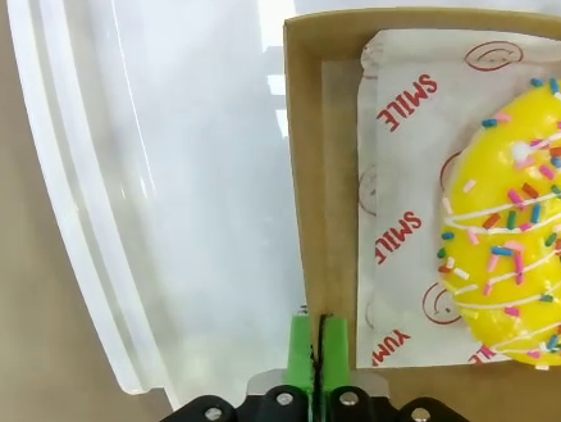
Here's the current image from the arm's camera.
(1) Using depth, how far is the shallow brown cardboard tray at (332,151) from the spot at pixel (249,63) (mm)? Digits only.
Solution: 36
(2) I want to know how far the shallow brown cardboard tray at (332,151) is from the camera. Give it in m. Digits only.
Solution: 0.141
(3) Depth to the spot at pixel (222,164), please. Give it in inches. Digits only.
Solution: 5.6
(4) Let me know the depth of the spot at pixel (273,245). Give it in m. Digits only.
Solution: 0.149
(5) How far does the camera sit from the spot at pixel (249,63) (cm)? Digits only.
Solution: 13.2
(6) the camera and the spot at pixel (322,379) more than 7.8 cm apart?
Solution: yes
